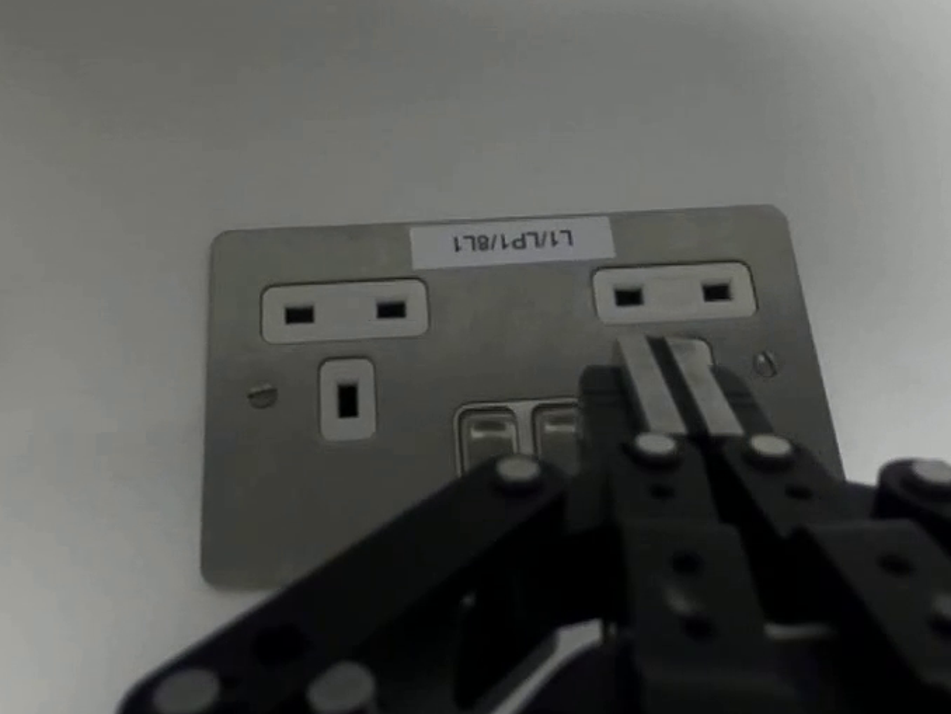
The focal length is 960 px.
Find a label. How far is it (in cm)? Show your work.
Location: (511, 241)
Endpoints: (411, 248), (612, 237)
Size in the image = sqrt((612 - 411)**2 + (248 - 237)**2) = 201 px
Real size ~ 5.1 cm
Depth = focal length * real size / size in the image = 960 * 5.1 / 201 = 24.4 cm
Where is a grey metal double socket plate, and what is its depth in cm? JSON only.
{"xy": [298, 487], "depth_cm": 21.7}
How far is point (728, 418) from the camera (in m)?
0.138
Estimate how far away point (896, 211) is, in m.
0.250
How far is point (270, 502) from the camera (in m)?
0.216
